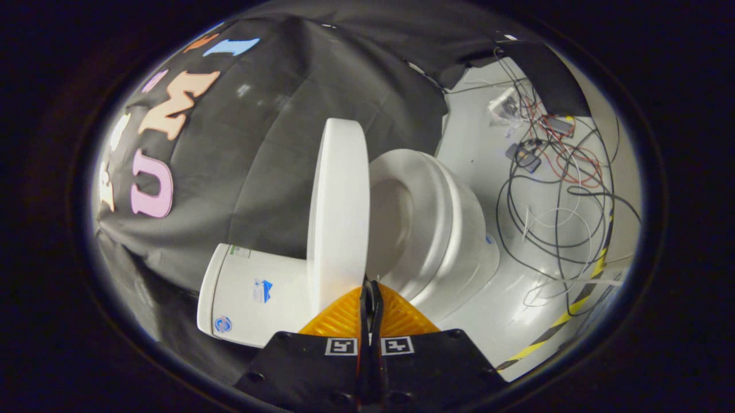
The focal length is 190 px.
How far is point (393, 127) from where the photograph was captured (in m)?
0.699

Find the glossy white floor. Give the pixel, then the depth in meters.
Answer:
(488,321), 0.363 meters

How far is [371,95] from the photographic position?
2.040ft

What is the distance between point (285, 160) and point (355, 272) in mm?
610

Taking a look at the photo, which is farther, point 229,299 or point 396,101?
point 396,101

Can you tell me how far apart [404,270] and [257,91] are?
791 mm

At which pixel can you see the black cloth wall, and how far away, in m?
(275, 115), 0.521 m

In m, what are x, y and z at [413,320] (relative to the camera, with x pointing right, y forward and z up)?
(0.024, 0.090, -0.070)

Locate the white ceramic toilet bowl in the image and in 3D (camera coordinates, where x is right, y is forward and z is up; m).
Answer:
(459, 252), at (0.096, 0.188, -0.049)

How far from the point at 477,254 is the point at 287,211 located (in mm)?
629

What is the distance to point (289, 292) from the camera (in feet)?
1.280

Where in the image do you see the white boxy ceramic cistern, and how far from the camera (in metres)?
(247, 298), 0.318 metres

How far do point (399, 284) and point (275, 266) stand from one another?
0.375m

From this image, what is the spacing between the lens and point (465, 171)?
627 millimetres

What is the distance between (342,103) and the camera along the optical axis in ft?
1.964

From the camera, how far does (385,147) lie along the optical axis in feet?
2.346

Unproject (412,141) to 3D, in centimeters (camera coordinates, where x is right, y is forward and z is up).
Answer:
(17.4, 75.0, 36.3)

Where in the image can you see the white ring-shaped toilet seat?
[436,195]

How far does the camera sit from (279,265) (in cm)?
45.0

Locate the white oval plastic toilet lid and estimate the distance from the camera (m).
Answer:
[339,212], 0.126 m

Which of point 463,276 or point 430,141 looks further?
point 430,141

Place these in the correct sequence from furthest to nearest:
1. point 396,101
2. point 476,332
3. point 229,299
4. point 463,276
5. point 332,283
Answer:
point 396,101 > point 476,332 > point 229,299 > point 463,276 > point 332,283

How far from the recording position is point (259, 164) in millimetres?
558
